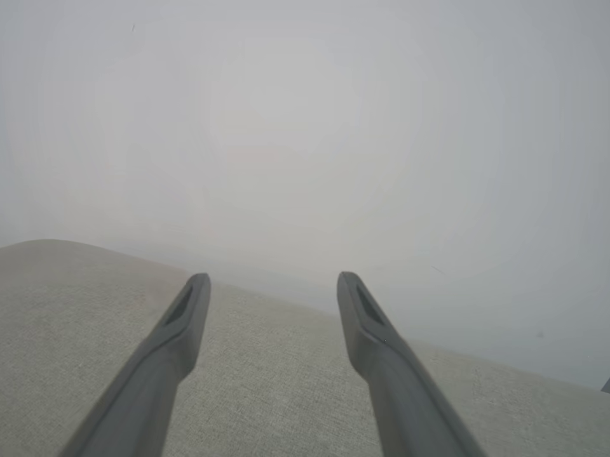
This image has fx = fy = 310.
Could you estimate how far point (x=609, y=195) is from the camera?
Point (x=609, y=195) is at a depth of 0.386 m.
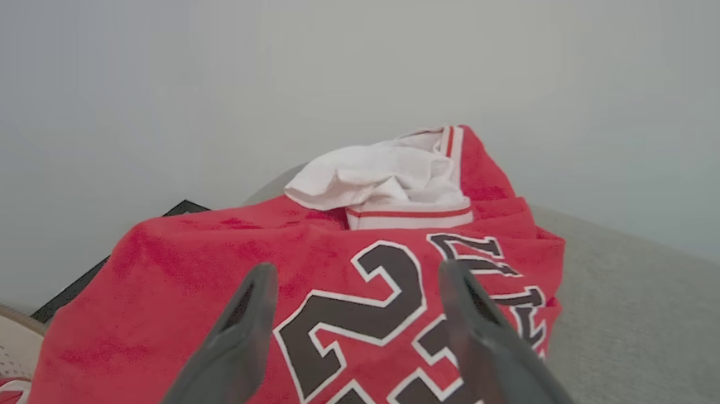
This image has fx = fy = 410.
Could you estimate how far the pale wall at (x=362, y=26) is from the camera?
The pale wall at (x=362, y=26) is at a depth of 0.463 m.
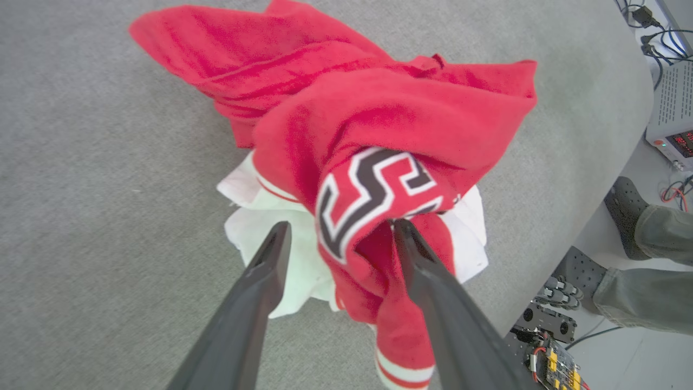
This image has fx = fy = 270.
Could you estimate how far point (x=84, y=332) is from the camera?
Point (x=84, y=332) is at a depth of 0.146 m.
